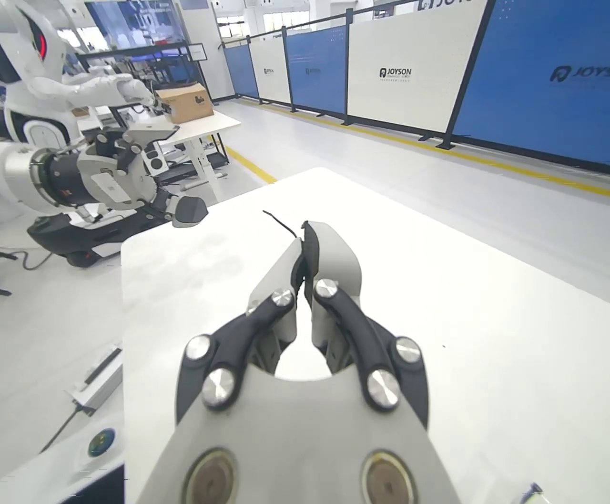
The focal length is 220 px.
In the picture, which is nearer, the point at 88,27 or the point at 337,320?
the point at 337,320

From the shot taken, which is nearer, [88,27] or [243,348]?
[243,348]

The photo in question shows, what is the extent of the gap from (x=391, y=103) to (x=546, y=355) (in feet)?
8.56

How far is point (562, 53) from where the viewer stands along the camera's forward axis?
4.218 ft

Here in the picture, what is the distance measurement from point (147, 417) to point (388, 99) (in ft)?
9.21

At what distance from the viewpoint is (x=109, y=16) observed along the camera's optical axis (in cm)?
272.5

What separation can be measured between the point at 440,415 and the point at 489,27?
231.3cm

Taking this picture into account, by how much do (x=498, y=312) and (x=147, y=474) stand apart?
0.45 m

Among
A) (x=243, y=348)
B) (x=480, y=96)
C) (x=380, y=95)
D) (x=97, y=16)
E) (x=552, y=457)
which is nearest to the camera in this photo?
(x=243, y=348)

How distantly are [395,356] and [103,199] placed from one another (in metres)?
0.36

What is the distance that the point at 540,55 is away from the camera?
1.35 m

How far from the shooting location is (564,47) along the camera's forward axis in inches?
50.01

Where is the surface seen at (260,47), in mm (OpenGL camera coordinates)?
(-923, 2906, -3276)

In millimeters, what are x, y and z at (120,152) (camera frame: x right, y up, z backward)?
(-226, 95, -240)

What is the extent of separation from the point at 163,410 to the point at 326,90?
3344 mm

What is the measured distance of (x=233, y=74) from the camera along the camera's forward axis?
4.06 metres

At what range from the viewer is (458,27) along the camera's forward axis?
5.328 feet

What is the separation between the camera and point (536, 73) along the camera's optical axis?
1401 mm

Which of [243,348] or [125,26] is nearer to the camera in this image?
[243,348]

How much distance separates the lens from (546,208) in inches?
52.36

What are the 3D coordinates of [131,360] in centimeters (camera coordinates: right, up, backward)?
(-26.1, -17.1, -29.4)

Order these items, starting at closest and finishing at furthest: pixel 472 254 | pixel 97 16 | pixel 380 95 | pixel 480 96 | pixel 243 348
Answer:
pixel 243 348 → pixel 472 254 → pixel 480 96 → pixel 380 95 → pixel 97 16

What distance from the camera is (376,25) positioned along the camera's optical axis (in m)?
2.03
